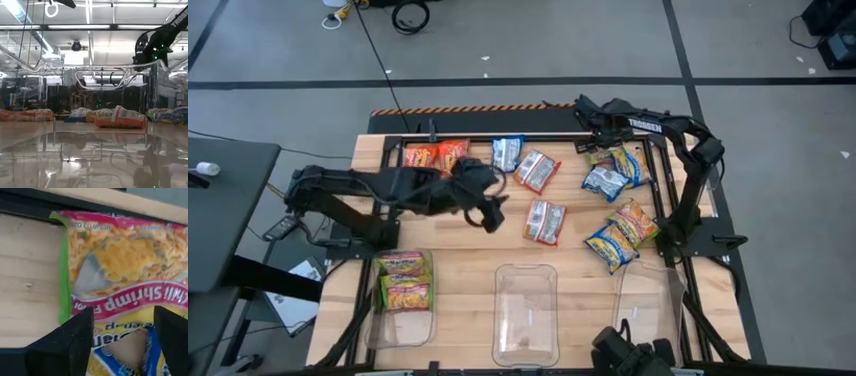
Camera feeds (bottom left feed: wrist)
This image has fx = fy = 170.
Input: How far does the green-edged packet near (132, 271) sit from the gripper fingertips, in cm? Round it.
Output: 3
